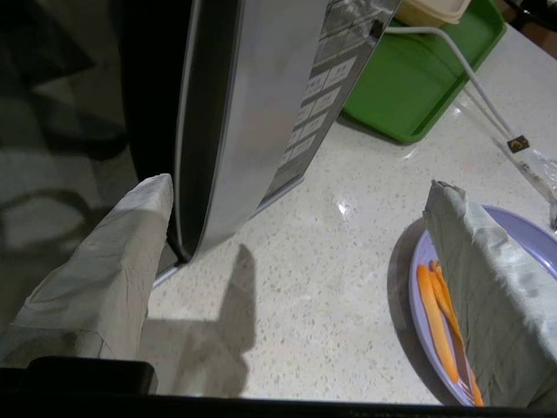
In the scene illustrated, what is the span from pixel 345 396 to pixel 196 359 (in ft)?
0.332

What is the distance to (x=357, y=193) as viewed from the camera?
332 millimetres

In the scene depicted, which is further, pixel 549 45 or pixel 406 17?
pixel 549 45

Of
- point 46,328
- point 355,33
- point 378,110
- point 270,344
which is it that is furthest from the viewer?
point 378,110

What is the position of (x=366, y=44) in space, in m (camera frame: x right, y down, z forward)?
(0.042, -0.079, 0.180)

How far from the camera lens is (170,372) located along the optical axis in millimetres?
226

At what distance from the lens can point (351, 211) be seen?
1.050 feet

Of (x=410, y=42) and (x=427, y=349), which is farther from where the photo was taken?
(x=410, y=42)

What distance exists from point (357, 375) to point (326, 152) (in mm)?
189

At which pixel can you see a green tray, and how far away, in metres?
[415,86], 0.420 metres

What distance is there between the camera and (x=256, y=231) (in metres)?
0.288

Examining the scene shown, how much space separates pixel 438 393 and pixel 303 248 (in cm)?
14.0

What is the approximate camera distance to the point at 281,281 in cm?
27.3

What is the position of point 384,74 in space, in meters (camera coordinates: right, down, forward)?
(0.117, -0.148, 0.413)

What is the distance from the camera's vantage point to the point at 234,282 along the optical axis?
26.5 cm

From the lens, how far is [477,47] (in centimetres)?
49.1

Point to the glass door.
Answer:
(8, 144)

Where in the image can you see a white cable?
(479,86)

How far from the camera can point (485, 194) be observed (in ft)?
1.241

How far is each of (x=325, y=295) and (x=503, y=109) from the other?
346mm
